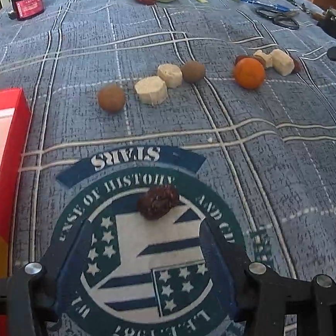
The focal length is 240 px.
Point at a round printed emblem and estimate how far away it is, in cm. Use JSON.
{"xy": [148, 262], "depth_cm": 12.9}
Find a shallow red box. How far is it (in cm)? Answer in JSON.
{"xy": [15, 145], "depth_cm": 15.6}
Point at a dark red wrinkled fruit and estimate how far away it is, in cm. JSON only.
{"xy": [158, 203], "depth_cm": 14.4}
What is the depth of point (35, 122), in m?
0.19
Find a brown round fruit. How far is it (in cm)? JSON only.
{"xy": [111, 97], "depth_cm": 18.6}
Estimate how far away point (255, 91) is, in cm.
21.8
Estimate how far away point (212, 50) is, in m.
0.26
